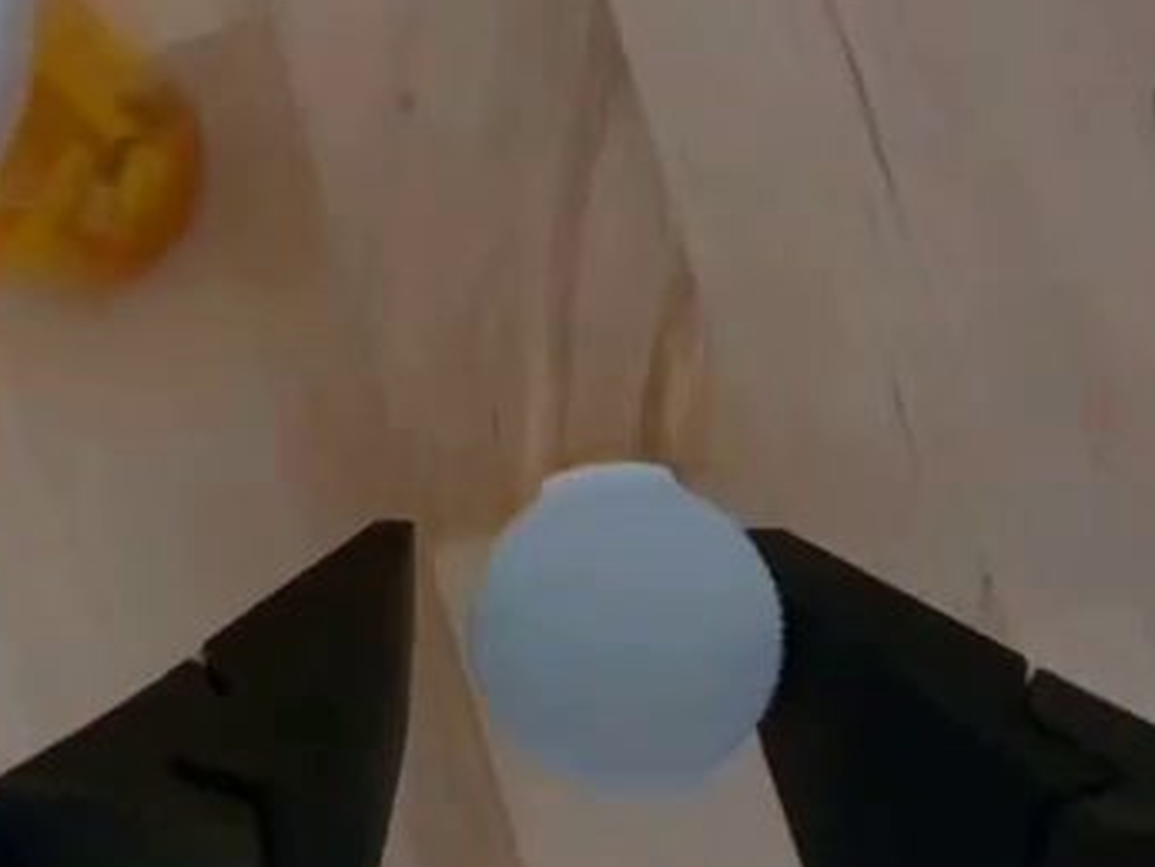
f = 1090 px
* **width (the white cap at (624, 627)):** 1.0 inches
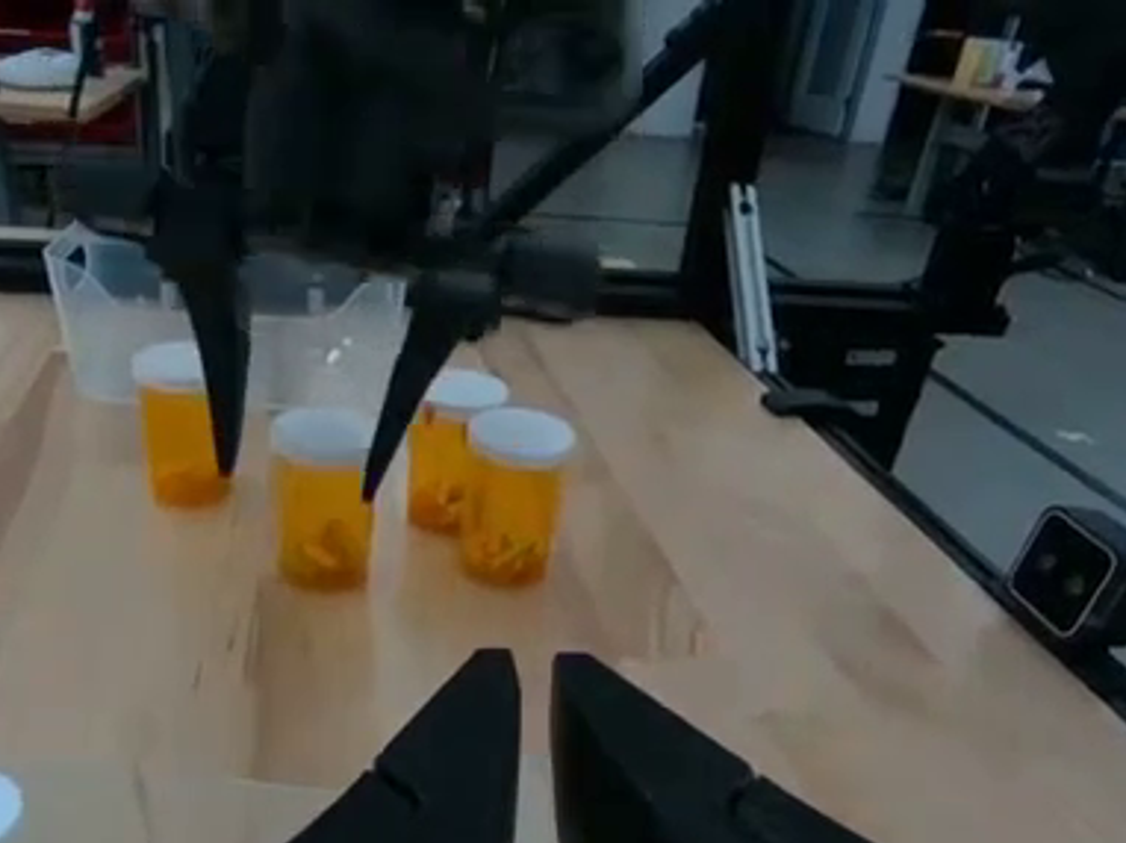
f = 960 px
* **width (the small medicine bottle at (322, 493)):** 1.4 inches
